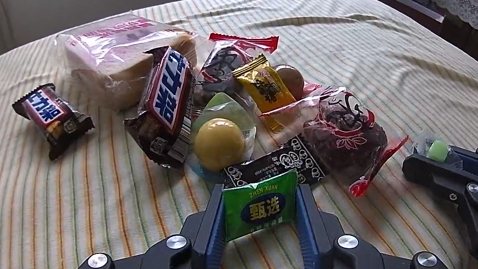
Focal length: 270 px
Of the round yellow sweet and the green sachet, the one in front from the camera's view is the green sachet.
The small chocolate bar at x=62, y=125 has a depth from the camera of 129 millimeters.
Measured across, the round yellow sweet comes to 26 millimeters.
